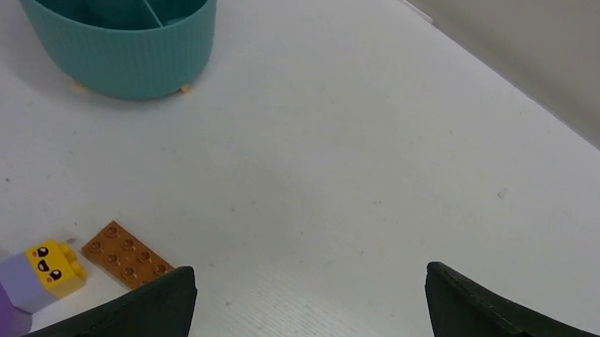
1. Hey, the gripper's getting a bit close to the teal dish at (x=131, y=36) — which way should it scoot sideways to line up?
left
2. Using the teal dish at (x=131, y=36) as the anchor, which vertical direction in the image is the yellow face brick at (x=58, y=271)? Answer up or down.
down
3. Give the sideways direction in the photo in which the yellow face brick at (x=58, y=271) must be moved to align with the gripper.
right
